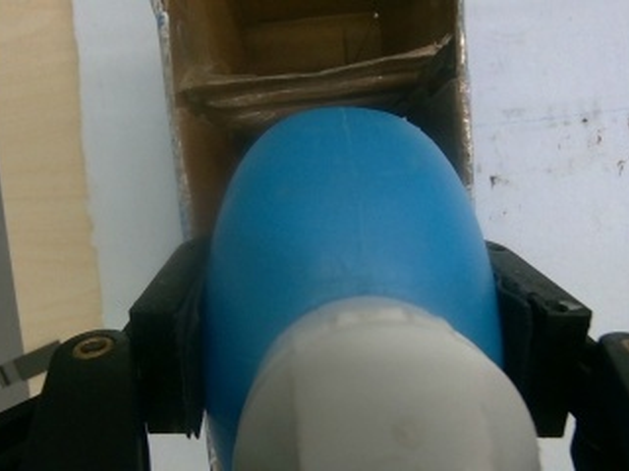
Query: How far away does pixel (494,128) sit from the point where this was shot? (Unit: inches)
Result: 12.3
Query: How far from the camera would you say pixel (126,50) is? (Unit: inches)
Result: 12.7
Query: At what distance from the camera does pixel (346,167) appear? (Unit: inches)
Result: 3.4
Query: is pixel (223,354) more distant from the lens than pixel (553,75)
Result: No
Query: I want to know how far pixel (177,299) is from pixel (223,354). (Unit: inches)
Result: 0.5
Query: Pixel (177,299) closer than 2 in to the lens?
Result: No
Query: Estimate the real-world distance between pixel (346,167) and pixel (553,75). (Unit: inches)
Result: 11.6
Query: In three-dimensional space, how far apart are pixel (494,226) and pixel (494,128)? (Unit: inches)
Result: 2.8
